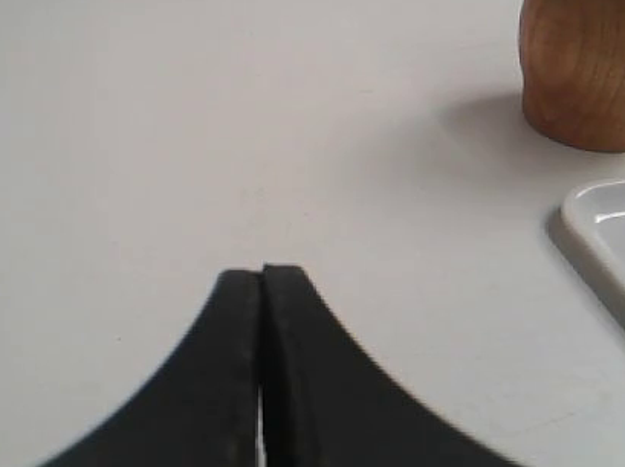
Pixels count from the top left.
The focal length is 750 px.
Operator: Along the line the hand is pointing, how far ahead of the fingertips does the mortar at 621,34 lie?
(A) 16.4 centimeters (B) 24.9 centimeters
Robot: B
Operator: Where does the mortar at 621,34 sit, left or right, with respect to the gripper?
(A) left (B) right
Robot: B
